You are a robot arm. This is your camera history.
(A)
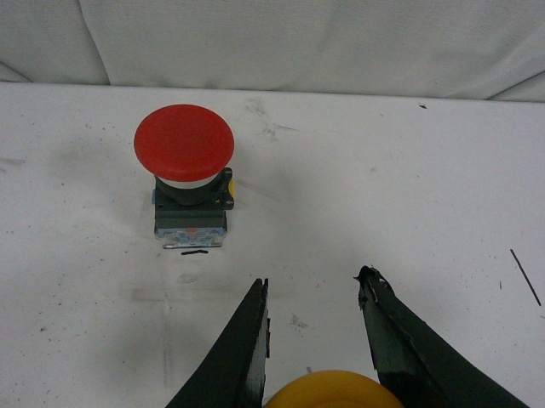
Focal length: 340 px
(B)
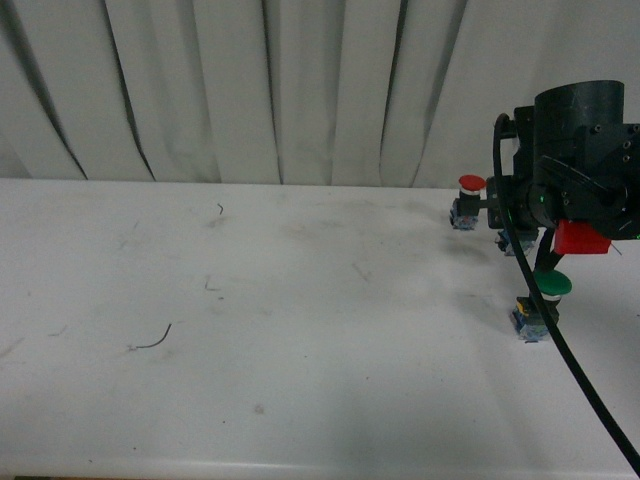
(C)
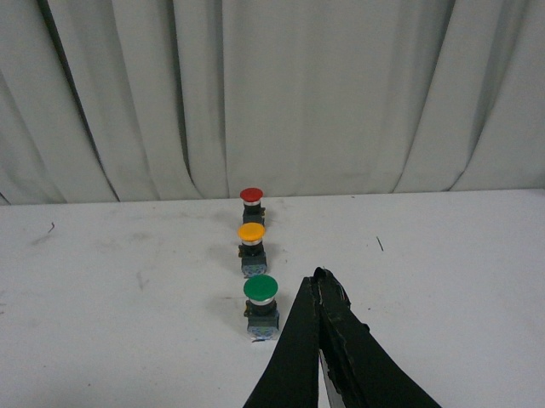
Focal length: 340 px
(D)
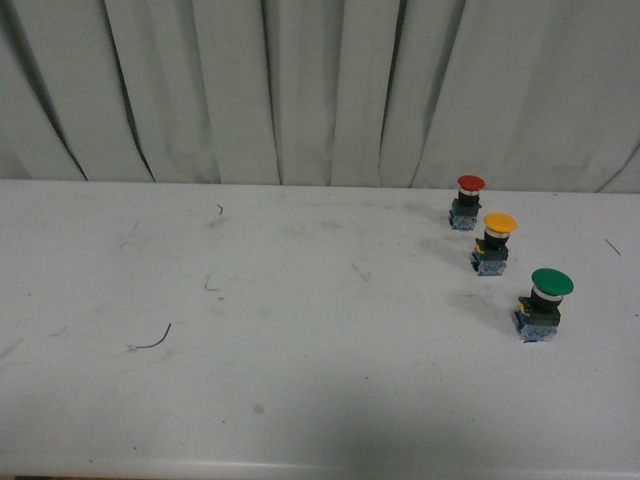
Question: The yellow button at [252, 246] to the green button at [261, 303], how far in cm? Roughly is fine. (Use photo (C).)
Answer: 11

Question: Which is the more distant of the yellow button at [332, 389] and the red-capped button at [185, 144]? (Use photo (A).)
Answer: red-capped button

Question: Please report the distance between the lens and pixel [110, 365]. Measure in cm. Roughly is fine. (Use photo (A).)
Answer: 15

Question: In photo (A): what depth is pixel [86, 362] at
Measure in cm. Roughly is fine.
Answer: 15

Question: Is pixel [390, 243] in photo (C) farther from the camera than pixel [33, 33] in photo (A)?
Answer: Yep

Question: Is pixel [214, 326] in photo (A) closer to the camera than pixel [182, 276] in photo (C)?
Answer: Yep

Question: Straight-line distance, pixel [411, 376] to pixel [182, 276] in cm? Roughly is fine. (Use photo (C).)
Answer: 33

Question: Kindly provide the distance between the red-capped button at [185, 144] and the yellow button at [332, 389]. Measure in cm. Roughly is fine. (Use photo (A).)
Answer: 10

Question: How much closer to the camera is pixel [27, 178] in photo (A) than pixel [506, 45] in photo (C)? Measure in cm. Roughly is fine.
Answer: 32

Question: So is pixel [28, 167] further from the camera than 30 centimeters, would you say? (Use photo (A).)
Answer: Nope

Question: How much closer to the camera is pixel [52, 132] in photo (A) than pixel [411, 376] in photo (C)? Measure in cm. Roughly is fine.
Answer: 15

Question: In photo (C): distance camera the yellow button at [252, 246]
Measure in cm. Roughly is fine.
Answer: 46

